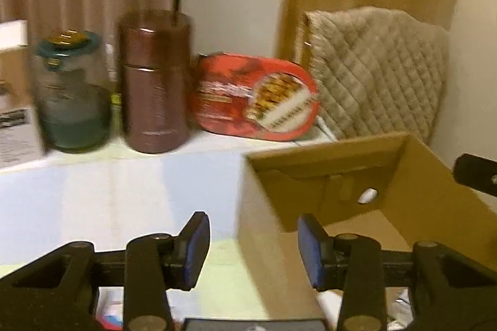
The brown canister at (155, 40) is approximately 98 mm in width.
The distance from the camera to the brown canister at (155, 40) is 461 mm.
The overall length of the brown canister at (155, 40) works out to 209 mm.
